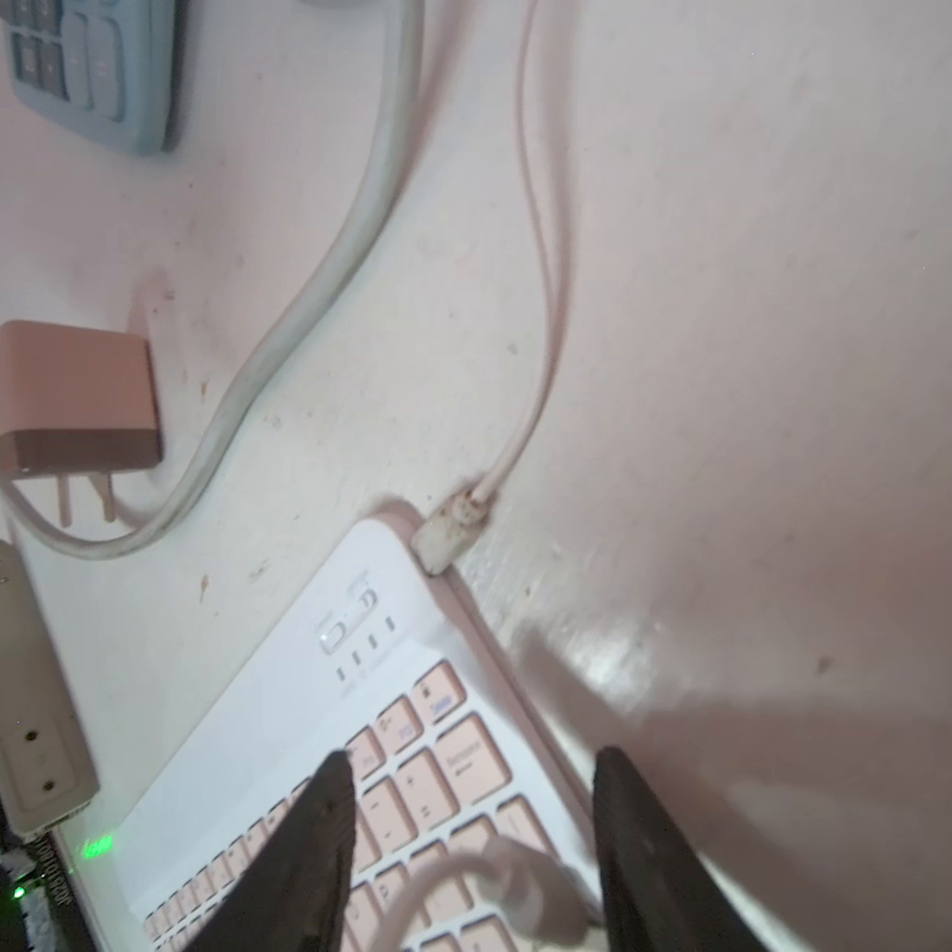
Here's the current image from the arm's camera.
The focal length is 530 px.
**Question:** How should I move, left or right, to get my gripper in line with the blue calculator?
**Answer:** left

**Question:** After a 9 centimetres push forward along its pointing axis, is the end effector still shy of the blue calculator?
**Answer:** yes

